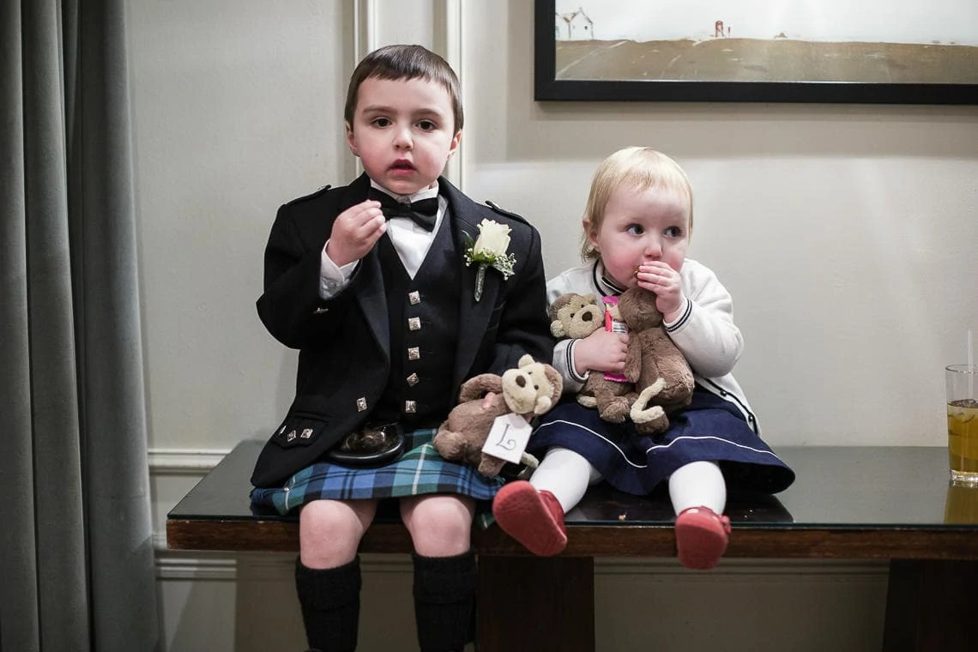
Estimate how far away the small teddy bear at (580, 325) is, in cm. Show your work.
Edge pixels: (577, 294), (607, 421)
Physical size ≈ 23.1 cm
Apparent size = √((607 − 577)² + (421 − 294)²) = 130 px
Focal length ≈ 900 px
Distance from the camera = focal length × physical size ÷ apparent size = 900 × 23.1 ÷ 130 = 159.9 cm
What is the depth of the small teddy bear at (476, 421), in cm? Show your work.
Edge pixels: (533, 357), (479, 473)
Physical size ≈ 20.2 cm
Apparent size = √((533 − 479)² + (473 − 357)²) = 128 px
Distance from the camera = focal length × physical size ÷ apparent size = 900 × 20.2 ÷ 128 = 142.0 cm
